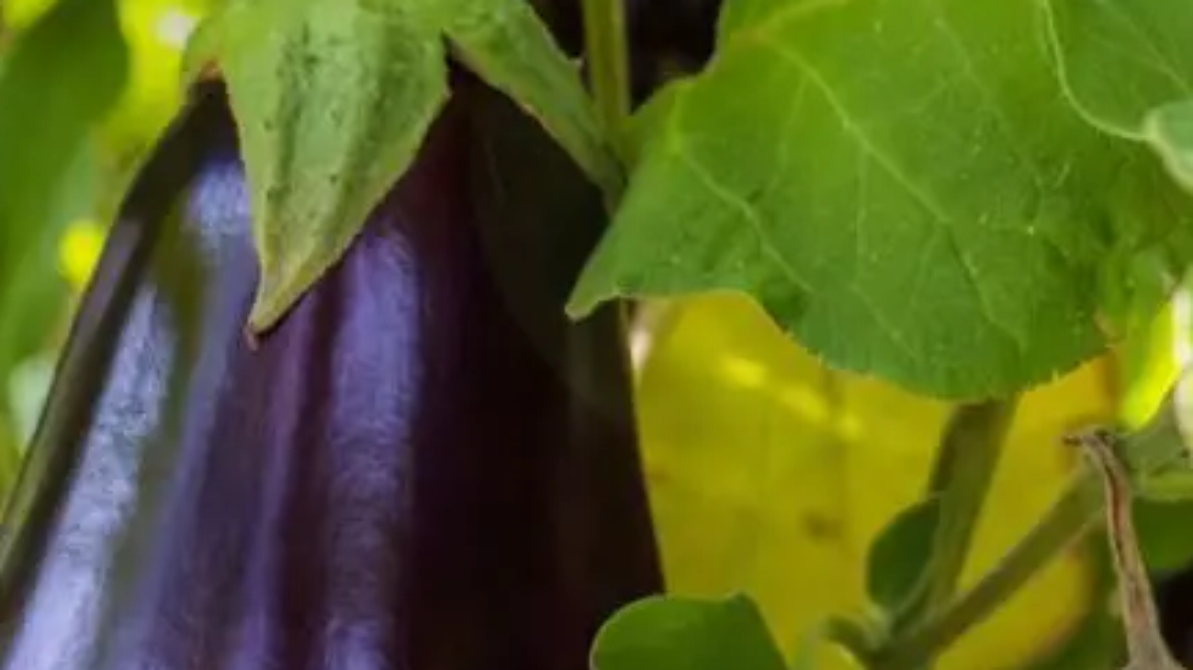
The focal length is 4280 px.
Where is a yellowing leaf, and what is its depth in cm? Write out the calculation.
Position in the image: (836, 481)
Endpoints: (640, 409), (1089, 566)
Span in pixels = √((1089 - 640)² + (566 - 409)²) = 476 px
True span ≈ 7.4 cm
Depth = focal length × true span / span in pixels = 4280 × 7.4 / 476 = 66.5 cm
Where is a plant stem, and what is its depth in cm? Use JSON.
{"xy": [984, 588], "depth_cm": 57.0}
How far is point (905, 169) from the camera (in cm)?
50.9
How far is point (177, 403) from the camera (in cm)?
52.8
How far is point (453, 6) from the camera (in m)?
0.536
